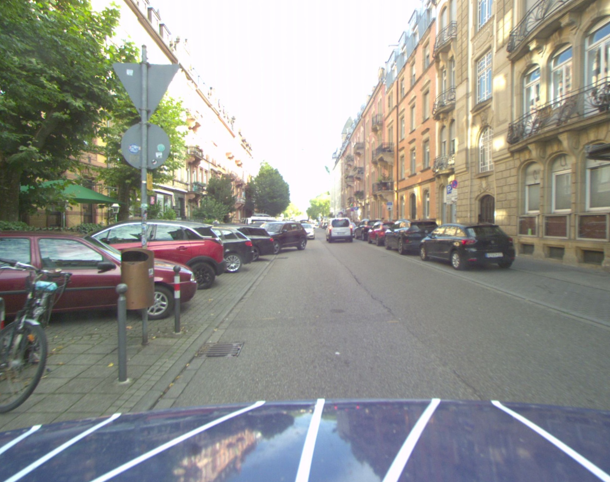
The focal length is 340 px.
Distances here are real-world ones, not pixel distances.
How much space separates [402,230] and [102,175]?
48.6 feet

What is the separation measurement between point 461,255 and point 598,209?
4342 millimetres

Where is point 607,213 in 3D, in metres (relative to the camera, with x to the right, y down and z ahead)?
(8.62, -0.78, 9.22)

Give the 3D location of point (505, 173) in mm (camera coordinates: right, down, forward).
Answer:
(8298, -2770, 13541)

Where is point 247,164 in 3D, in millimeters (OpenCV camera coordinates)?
(-11578, -15623, 69003)

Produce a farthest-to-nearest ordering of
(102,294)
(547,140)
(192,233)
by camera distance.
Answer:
(547,140), (192,233), (102,294)

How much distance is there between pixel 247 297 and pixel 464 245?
6341 millimetres

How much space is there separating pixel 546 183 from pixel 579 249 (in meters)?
2.68

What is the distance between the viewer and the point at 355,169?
47.8m

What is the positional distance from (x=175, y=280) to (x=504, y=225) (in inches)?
521

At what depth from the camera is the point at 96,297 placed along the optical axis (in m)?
5.07

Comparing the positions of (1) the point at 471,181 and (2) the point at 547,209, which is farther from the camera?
(1) the point at 471,181

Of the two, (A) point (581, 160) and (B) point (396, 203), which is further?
(B) point (396, 203)

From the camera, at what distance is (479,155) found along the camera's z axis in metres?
16.0

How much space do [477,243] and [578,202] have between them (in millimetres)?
3590

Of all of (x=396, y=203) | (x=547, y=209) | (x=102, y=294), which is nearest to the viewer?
(x=102, y=294)

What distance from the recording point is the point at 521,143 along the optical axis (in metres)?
11.8

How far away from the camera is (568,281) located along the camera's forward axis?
8.32 metres

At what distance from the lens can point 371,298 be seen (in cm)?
745

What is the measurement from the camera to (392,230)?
1688 centimetres

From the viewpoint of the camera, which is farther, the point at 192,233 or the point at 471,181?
the point at 471,181

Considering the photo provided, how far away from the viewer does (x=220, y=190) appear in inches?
1380

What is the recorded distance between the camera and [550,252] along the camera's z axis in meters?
11.2
